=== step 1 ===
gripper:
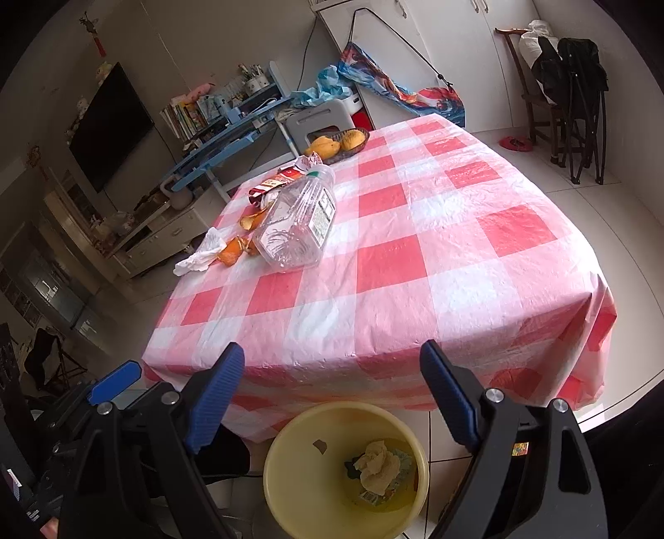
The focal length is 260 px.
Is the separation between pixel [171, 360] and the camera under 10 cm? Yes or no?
No
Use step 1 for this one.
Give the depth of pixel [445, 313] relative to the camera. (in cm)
15.0
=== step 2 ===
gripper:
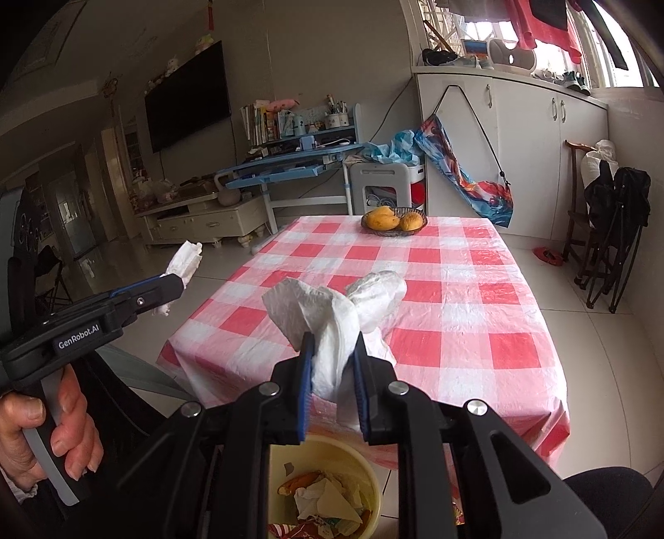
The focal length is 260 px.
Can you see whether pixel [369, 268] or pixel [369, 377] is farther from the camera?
pixel [369, 268]
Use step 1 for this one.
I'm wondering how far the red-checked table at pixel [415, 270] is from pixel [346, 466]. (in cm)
45.0
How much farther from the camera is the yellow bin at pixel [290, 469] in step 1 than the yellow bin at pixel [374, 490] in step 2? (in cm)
5.4
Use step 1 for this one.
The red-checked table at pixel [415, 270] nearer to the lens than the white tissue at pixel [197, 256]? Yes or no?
Yes
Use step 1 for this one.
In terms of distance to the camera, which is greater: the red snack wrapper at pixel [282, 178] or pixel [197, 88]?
pixel [197, 88]
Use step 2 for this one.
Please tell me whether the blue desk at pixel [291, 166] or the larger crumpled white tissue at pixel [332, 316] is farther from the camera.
blue desk
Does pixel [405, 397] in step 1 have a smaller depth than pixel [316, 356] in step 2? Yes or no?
No
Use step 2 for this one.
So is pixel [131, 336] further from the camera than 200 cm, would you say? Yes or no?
No
